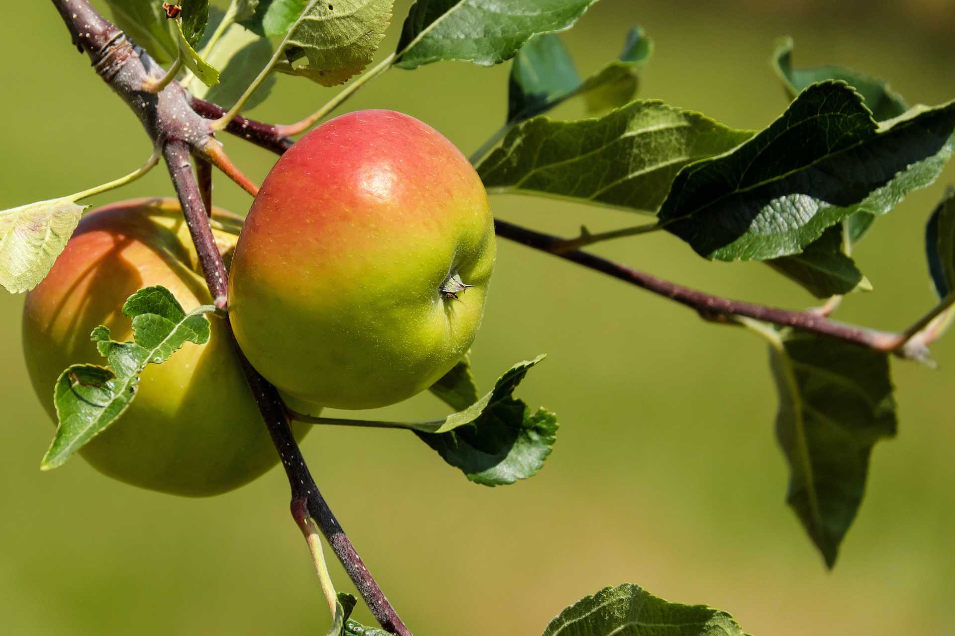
Query: What would you say the width of the ripening apple located at (364,262) is? Give it in cm. No need to be exact. Leave out the unit.
Result: 7
Query: Depth check: which is nearer the camera, the ripening apple located at (364,262) or the thin twig located at (711,303)?
Result: ripening apple
